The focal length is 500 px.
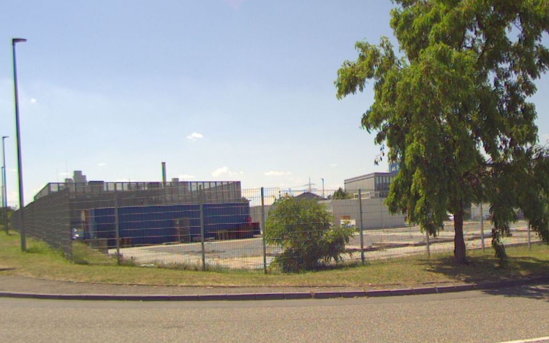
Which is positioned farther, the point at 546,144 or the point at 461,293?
the point at 546,144

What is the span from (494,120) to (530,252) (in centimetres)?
794

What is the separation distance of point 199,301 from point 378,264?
7.37 m

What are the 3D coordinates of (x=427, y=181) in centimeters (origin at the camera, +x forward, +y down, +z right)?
(1113, 22, 346)

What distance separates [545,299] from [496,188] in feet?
11.0

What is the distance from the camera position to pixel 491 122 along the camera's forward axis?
11517 mm

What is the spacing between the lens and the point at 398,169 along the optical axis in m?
12.7

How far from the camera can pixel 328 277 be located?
1215 cm

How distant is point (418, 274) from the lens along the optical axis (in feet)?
39.3

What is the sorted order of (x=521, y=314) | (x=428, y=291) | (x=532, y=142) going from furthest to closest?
(x=532, y=142)
(x=428, y=291)
(x=521, y=314)

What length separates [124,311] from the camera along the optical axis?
29.8 feet

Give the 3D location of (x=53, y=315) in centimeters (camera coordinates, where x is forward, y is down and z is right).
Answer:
(915, 243, -382)

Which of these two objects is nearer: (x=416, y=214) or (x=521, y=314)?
(x=521, y=314)

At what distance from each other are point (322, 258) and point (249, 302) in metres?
4.43

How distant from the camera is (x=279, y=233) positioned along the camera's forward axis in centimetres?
1305

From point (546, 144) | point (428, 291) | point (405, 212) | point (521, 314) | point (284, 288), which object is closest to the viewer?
point (521, 314)

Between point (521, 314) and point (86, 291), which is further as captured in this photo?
point (86, 291)

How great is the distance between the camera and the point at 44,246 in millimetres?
20774

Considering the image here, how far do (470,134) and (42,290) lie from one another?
10.1 m

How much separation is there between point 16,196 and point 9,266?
3.24 meters

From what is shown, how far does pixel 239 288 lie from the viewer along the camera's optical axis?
1074cm

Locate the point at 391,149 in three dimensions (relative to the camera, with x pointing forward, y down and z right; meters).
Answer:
(12.93, -0.55, 3.06)

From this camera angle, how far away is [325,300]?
9.14 metres
